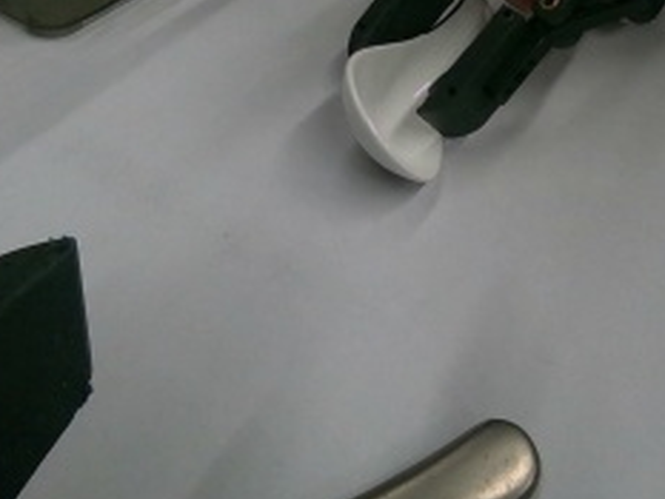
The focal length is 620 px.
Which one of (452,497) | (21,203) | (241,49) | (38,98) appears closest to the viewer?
(452,497)

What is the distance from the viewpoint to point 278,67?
0.219 meters

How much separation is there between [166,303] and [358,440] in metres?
0.057

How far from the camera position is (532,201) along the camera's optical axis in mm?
194

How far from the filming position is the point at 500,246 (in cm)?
18.1

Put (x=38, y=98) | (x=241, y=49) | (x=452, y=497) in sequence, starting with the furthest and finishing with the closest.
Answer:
(x=241, y=49) → (x=38, y=98) → (x=452, y=497)

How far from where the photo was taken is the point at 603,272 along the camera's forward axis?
0.591 ft

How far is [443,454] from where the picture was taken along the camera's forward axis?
0.449ft

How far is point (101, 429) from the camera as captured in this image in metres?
0.134

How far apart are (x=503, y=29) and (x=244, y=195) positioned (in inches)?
3.46

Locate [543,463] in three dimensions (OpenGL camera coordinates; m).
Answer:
(0.048, -0.049, -0.143)

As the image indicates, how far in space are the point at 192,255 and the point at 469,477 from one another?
87mm

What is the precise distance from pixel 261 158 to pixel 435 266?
6.2 cm

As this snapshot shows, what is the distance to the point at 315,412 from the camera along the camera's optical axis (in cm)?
14.3

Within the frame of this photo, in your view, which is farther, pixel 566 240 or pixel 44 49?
pixel 44 49

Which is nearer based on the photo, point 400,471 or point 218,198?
point 400,471

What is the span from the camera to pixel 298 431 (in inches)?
5.48

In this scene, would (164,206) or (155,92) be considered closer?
(164,206)

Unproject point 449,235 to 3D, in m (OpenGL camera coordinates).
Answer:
(0.034, 0.004, -0.181)

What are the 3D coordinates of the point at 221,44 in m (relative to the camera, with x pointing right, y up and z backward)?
(-0.041, 0.075, -0.223)

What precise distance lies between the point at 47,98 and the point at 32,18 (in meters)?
0.035

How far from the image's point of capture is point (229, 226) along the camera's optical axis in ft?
0.563

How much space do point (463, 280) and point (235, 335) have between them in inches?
2.52
